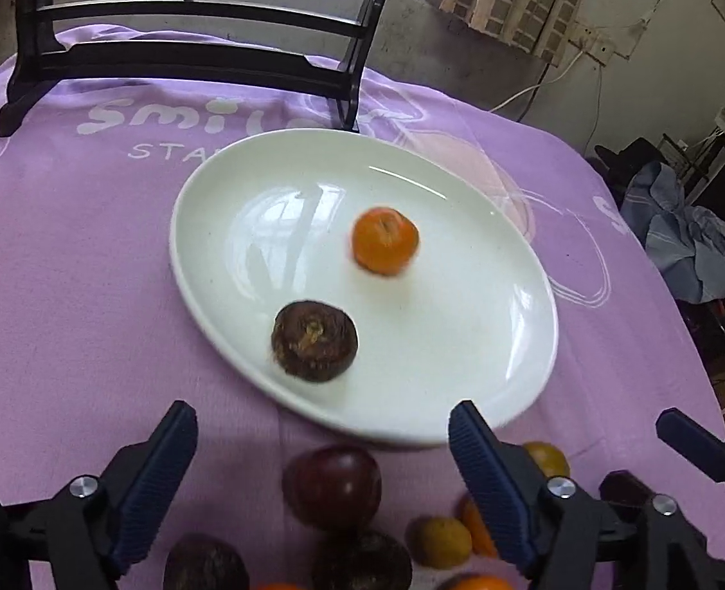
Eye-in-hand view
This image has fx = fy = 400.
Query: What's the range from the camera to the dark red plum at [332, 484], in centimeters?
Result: 14cm
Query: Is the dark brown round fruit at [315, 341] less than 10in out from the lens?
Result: Yep
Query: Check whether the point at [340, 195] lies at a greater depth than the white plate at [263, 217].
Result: Yep
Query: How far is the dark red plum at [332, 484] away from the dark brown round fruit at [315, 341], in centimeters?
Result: 7cm
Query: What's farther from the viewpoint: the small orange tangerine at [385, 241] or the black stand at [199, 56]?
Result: The black stand
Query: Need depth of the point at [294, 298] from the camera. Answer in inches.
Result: 9in
